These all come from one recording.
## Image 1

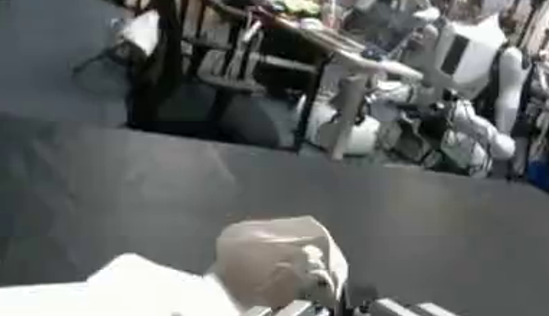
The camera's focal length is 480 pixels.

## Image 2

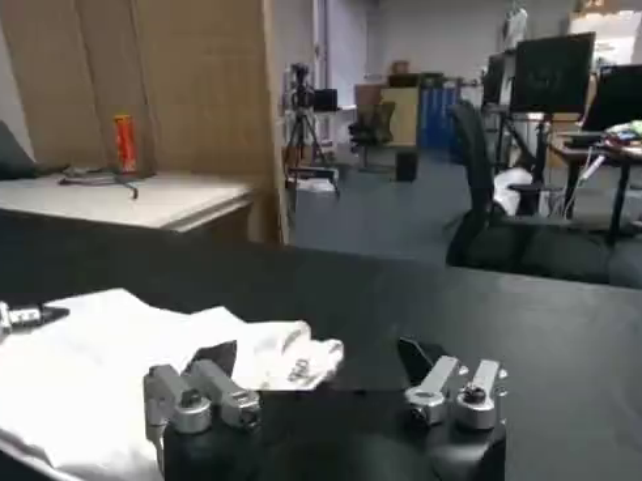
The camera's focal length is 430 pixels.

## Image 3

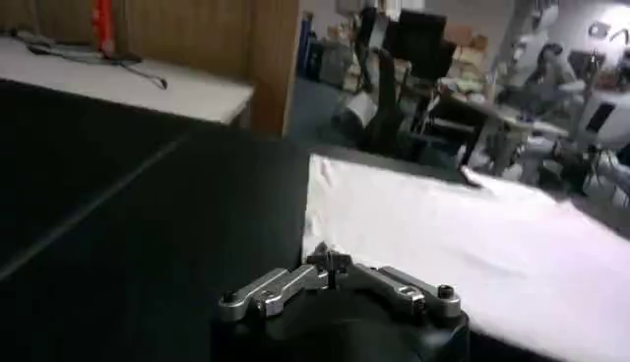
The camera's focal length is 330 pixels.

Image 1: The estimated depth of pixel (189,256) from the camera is 37.7 cm.
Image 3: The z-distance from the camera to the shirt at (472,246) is 46.4 cm.
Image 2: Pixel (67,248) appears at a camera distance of 77.0 cm.
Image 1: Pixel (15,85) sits 278.5 cm from the camera.
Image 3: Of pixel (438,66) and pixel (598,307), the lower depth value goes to pixel (598,307).
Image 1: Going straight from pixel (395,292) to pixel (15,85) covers 288.8 cm.
